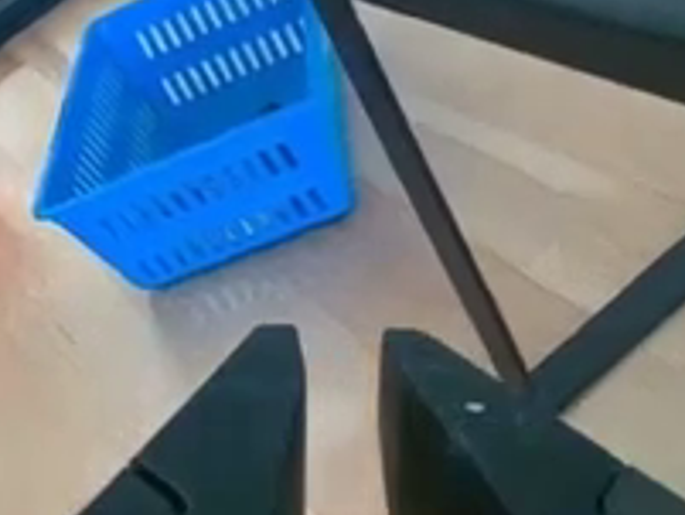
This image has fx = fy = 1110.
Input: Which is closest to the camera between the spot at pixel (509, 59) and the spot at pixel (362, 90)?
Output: the spot at pixel (362, 90)
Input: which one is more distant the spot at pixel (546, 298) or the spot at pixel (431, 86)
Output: the spot at pixel (431, 86)
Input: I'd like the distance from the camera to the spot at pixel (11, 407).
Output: 16.1 in
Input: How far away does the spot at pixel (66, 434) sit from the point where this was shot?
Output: 15.1 in
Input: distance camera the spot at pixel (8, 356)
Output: 17.1 in
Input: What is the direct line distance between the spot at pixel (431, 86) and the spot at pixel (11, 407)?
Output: 8.1 in
